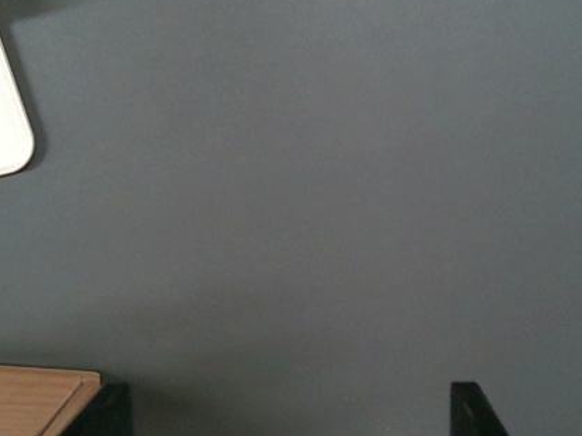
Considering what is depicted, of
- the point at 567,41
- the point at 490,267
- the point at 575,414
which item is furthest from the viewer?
the point at 575,414

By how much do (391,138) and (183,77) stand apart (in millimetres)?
226

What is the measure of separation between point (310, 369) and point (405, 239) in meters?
0.188

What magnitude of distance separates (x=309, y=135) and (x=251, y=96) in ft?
0.237

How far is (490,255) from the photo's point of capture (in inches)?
23.68

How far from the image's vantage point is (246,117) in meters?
0.566

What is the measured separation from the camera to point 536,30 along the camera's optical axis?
544 mm

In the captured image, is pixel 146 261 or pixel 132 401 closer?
pixel 146 261

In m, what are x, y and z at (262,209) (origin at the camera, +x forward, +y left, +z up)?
(0.588, 0.030, 0.009)

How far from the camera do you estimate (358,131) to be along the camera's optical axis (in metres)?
0.570

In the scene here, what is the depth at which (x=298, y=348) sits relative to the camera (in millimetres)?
625

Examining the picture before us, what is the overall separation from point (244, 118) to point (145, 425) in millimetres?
377

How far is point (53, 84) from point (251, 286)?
0.964 feet

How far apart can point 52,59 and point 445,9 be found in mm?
401

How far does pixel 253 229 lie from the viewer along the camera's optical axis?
59.3 centimetres

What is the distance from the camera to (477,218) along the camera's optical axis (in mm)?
591

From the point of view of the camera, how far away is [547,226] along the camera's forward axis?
59.4cm

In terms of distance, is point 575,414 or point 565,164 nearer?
point 565,164

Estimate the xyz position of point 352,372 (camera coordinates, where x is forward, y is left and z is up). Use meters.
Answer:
(0.633, -0.073, -0.180)

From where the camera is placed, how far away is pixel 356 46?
54.9 cm

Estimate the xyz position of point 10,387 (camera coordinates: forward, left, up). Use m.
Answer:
(0.578, 0.292, -0.177)

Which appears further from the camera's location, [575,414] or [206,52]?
[575,414]

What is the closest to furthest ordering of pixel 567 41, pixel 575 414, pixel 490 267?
pixel 567 41 → pixel 490 267 → pixel 575 414
